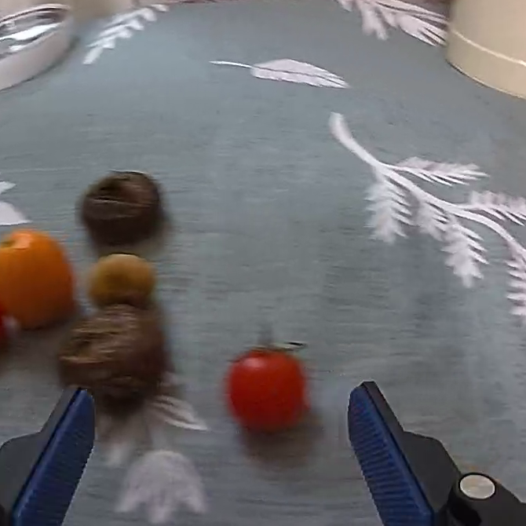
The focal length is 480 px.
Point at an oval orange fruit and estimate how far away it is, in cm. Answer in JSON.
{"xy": [31, 271], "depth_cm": 17.8}
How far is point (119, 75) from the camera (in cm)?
36.5
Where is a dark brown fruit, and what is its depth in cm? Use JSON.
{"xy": [122, 211], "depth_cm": 21.6}
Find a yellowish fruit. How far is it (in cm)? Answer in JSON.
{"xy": [122, 278], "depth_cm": 18.6}
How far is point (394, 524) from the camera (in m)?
0.080
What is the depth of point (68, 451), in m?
0.094
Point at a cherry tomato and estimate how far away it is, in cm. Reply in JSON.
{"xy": [266, 392], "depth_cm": 14.2}
